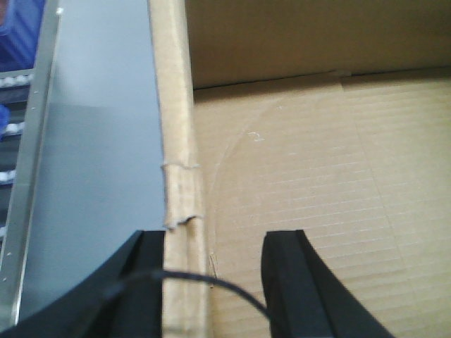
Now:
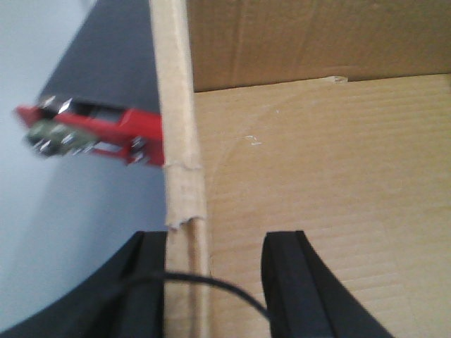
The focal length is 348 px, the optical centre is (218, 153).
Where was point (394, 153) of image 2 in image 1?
[398, 147]
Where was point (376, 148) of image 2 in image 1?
[379, 142]
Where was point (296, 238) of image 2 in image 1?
on the gripper
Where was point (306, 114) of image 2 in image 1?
[309, 108]
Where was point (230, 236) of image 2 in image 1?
[232, 230]
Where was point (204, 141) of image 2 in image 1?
[207, 135]
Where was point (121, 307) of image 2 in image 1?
on the gripper
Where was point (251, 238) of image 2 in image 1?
[253, 232]
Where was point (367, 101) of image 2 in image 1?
[371, 95]
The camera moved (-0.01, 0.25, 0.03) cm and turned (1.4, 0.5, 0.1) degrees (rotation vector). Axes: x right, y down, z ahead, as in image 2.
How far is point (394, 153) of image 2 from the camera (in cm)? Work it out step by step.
Match in image 1: (398, 147)
Lens distortion: small
Without the rotation = (398, 147) rotated by (-1.4, -0.5, -0.1) degrees = (394, 155)
Shift in y = 155 - 153 = 2 px, too small to triangulate
Depth ~ 30.3 cm
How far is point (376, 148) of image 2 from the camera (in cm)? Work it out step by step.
Match in image 1: (379, 142)
Lens distortion: small
Without the rotation = (379, 142) rotated by (-1.4, -0.5, -0.1) degrees = (375, 150)
Shift in y = 150 - 148 = 2 px, too small to triangulate
Depth ~ 30.3 cm
